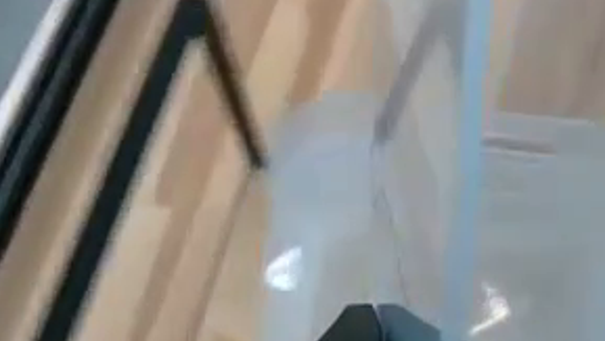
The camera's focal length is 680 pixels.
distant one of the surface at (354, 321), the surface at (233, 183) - the surface at (233, 183)
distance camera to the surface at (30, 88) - 395 mm
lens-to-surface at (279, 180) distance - 363 mm
